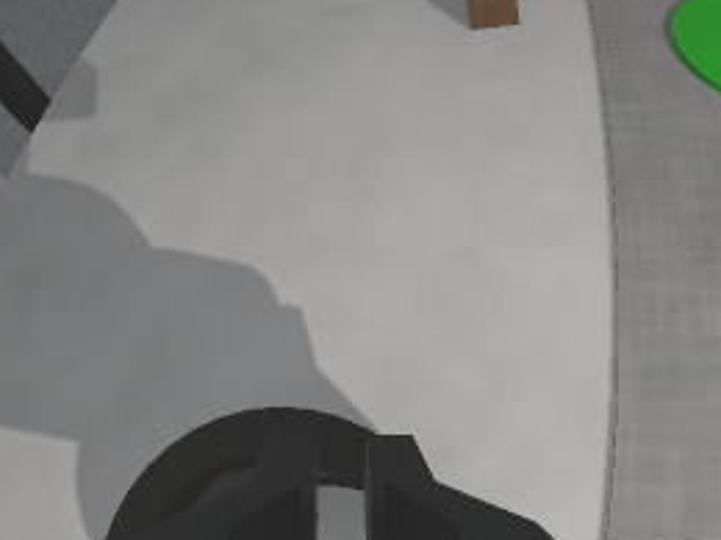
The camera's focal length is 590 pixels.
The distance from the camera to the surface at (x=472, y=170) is 23.3 cm.
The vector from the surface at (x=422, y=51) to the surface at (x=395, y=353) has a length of 15.9 cm.
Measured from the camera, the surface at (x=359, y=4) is 31.4 cm away.
